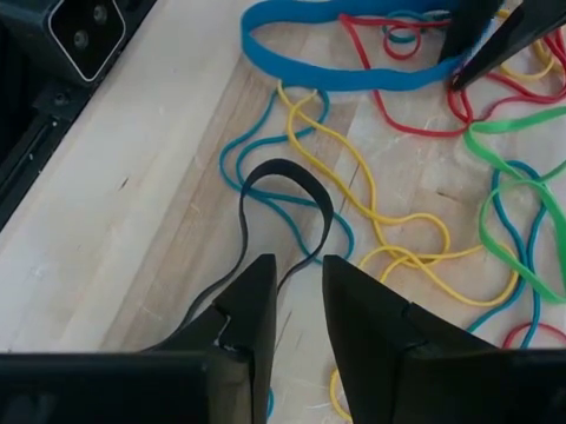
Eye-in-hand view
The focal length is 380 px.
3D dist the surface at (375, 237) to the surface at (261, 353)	144 millimeters.
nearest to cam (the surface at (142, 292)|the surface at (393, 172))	The surface at (142, 292).
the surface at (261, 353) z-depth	63 millimeters.
